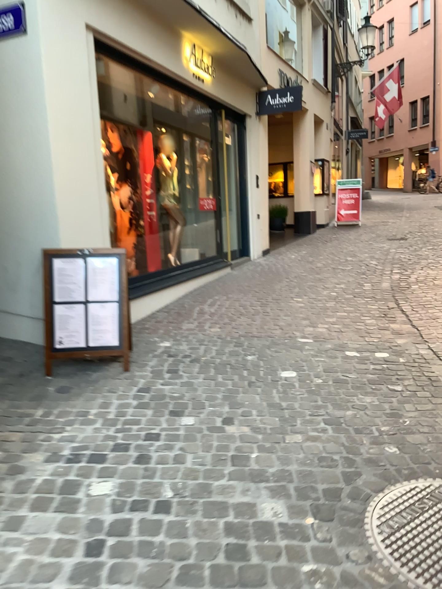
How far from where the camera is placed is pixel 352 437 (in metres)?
2.45

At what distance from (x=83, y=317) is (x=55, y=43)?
2012mm

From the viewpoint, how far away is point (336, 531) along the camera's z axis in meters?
1.81

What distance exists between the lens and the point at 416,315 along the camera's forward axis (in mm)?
4559

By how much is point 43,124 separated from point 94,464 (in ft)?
8.10

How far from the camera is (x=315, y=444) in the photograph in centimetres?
240

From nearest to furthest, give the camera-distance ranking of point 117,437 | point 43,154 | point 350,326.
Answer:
point 117,437 < point 43,154 < point 350,326

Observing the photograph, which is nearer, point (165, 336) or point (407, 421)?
point (407, 421)

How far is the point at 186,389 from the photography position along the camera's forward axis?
306 centimetres

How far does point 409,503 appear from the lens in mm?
1949

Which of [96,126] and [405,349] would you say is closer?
[405,349]

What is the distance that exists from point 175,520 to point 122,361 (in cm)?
166

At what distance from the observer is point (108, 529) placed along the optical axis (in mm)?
1820

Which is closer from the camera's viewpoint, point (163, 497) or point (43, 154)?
point (163, 497)

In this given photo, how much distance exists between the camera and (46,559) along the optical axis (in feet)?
5.52

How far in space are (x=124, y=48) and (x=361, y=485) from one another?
4.10 meters

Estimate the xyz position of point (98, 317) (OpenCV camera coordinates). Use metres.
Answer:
(-0.83, 0.20, 3.35)

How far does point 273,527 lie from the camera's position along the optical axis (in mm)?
1830

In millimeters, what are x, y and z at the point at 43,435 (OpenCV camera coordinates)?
(-886, 738, 2471)

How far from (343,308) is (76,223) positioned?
2.64 m

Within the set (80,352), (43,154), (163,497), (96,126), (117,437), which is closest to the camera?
(163,497)

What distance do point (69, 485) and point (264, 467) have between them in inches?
33.4

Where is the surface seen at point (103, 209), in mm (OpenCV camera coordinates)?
(-967, -653, 4082)
